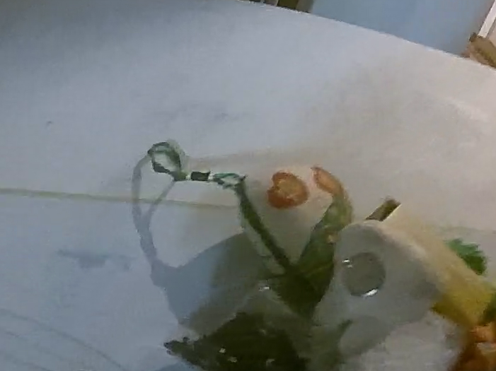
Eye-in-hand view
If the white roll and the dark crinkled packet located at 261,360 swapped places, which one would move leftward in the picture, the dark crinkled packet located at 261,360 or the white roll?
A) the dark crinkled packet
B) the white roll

B

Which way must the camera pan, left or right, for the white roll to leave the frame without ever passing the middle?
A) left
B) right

A

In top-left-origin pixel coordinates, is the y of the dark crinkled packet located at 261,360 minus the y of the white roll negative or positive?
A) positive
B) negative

A

